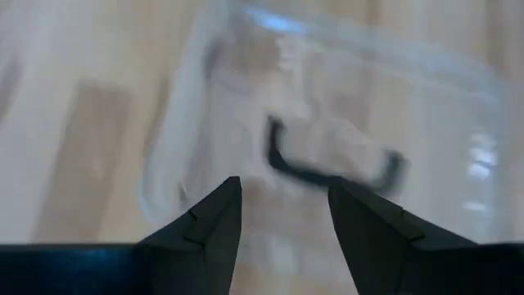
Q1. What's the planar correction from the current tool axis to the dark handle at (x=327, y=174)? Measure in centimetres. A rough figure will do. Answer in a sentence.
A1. It's 4 centimeters right and 3 centimeters down.

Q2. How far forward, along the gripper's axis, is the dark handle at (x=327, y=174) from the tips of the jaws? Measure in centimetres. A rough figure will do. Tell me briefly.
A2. About 8 centimeters.

